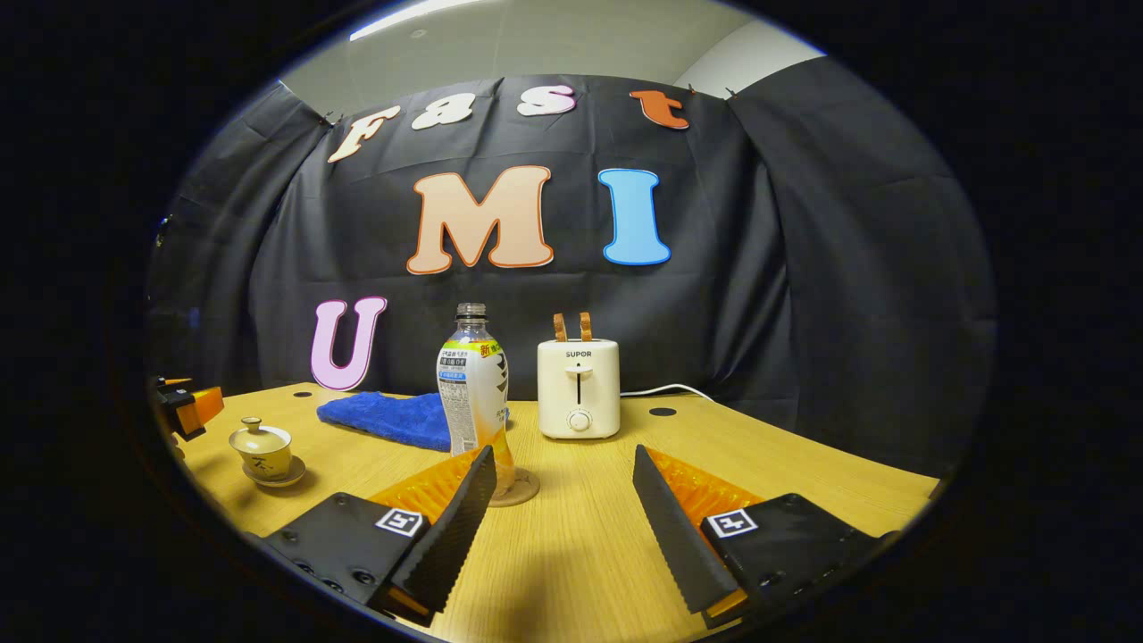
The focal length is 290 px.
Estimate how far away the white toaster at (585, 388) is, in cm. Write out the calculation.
True size ≈ 12.4 cm
Edges: (538, 388), (619, 388)
Apparent size = 619 - 538 = 81 px
Depth = focal length × true size / apparent size = 290 × 12.4 / 81 = 44.4 cm
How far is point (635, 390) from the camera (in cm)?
70.8
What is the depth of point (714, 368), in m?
0.696
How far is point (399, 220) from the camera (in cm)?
65.7
